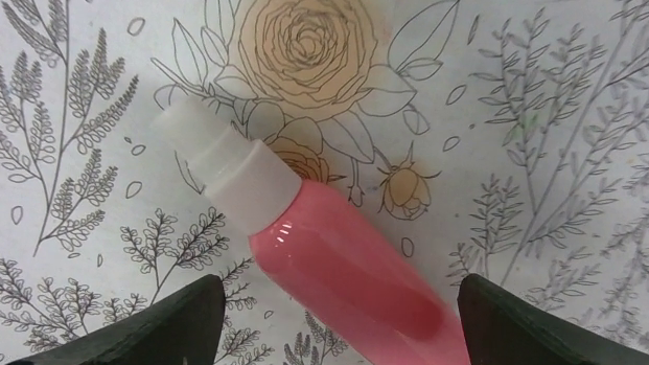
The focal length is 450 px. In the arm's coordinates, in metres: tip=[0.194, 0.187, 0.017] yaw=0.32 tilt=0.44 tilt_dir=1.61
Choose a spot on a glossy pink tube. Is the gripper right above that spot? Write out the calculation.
Glossy pink tube: at (321, 252)
Spot straight below the gripper: (340, 282)
Gap right in the picture ≈ -0.007 m
Gap up in the picture ≈ 0.023 m
Picture right, in the arm's axes = (cos(yaw), sin(yaw)) = (cos(0.32), sin(0.32)) = (0.949, 0.315)
Picture up, in the arm's axes = (-sin(yaw), cos(yaw)) = (-0.315, 0.949)
Move = gap right × picture right + gap up × picture up = -0.007 × (0.949, 0.315) + 0.023 × (-0.315, 0.949) = (-0.014, 0.020) m
New position = tip + move = (0.194, 0.187) + (-0.014, 0.020) = (0.180, 0.207) m
Distance to move = √((-0.014)² + 0.020²) = 0.024 m
Lined up (within 0.02 m)? 0.024 ≥ 0.02, so no
